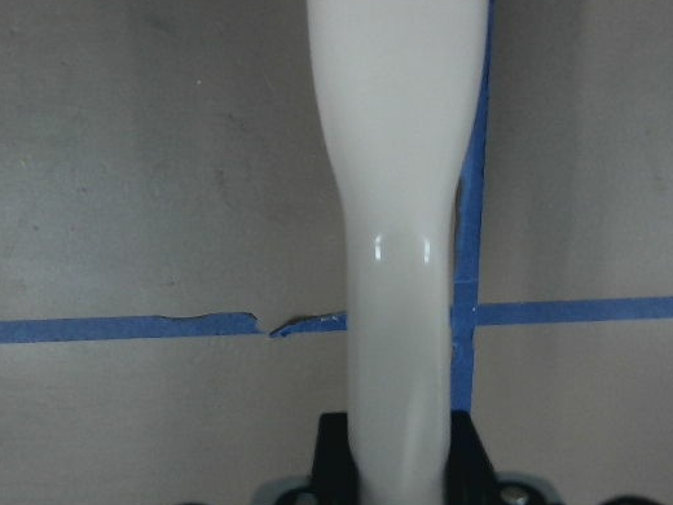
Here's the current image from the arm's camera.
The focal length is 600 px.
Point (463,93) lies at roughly 0.142 m from the camera.
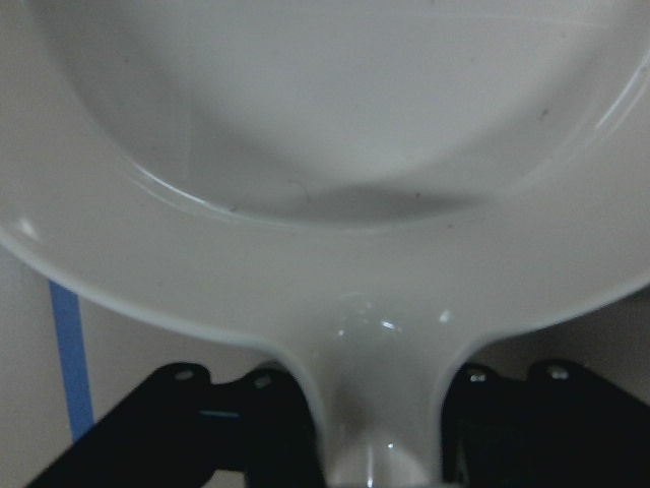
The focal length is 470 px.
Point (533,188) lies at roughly 0.143 m from the camera.
